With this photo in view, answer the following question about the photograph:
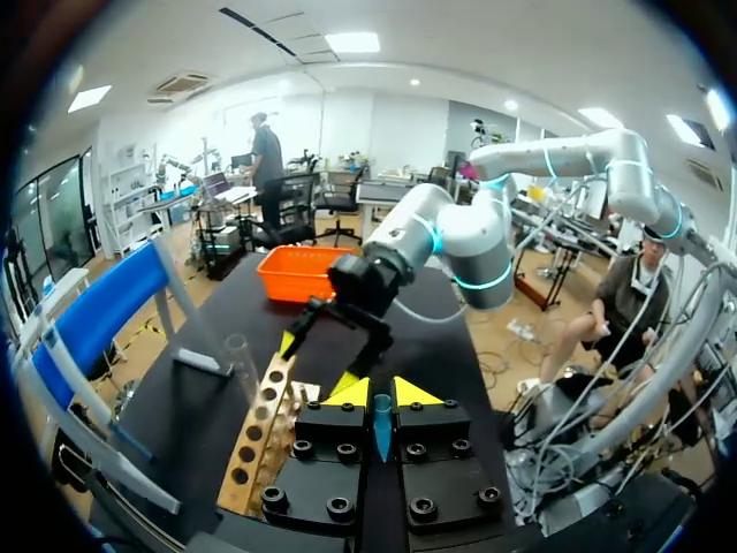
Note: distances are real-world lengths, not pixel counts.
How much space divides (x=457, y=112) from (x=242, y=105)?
4.839 meters

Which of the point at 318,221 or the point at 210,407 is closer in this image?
the point at 210,407

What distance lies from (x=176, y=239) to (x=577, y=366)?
5244mm

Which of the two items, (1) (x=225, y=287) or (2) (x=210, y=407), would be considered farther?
(1) (x=225, y=287)

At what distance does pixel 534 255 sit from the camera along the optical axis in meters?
3.382

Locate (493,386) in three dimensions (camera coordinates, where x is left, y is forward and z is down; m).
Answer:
(-0.675, 1.274, 0.586)

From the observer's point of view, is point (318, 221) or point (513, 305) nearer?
point (513, 305)

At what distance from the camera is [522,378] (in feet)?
4.334

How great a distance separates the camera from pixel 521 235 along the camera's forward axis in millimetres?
3611

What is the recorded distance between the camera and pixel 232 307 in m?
0.536

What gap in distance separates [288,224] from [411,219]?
1.661m

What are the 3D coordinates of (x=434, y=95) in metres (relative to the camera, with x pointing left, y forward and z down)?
(-1.089, 3.708, -3.909)

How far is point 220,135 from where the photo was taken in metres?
4.086

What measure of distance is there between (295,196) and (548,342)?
2.513 meters

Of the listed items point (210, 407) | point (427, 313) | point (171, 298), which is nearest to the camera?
point (210, 407)

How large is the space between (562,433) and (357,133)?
5388 millimetres

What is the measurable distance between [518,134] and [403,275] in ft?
19.771

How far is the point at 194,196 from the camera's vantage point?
215.0cm

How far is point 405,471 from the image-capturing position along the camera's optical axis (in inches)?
2.32

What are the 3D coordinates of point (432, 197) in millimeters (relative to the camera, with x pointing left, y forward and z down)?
(-88, 392, -156)

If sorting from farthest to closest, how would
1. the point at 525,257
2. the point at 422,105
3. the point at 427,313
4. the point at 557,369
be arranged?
the point at 422,105
the point at 525,257
the point at 557,369
the point at 427,313

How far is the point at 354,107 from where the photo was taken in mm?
3999

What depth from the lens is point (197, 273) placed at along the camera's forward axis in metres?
2.059
